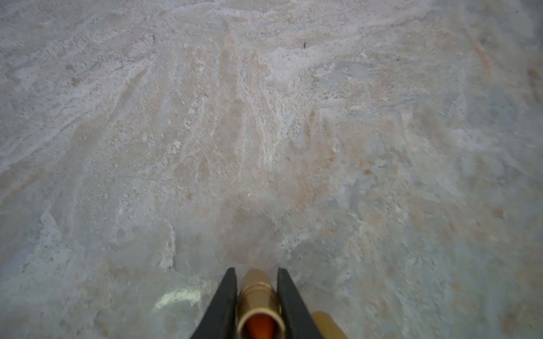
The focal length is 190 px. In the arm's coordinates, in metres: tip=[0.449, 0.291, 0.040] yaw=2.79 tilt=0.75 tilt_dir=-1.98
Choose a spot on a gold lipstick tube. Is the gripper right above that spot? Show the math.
Gold lipstick tube: at (258, 296)
Spot straight below the gripper: (261, 277)
Offset right in the image: about -0.002 m
Offset up in the image: about -0.002 m
Image right, in the arm's axes = (cos(yaw), sin(yaw)) = (cos(2.79), sin(2.79)) = (-0.939, 0.344)
Image up, in the arm's axes = (-sin(yaw), cos(yaw)) = (-0.344, -0.939)
Move = offset right * image right + offset up * image up = -0.002 * (-0.939, 0.344) + (-0.002) * (-0.344, -0.939) = (0.003, 0.001) m
Goal = tip + move = (0.449, 0.291) + (0.003, 0.001) = (0.452, 0.292) m
Distance to move = sqrt(0.003^2 + 0.001^2) = 0.003 m
Lined up (within 0.02 m)? 0.003 < 0.02, so yes
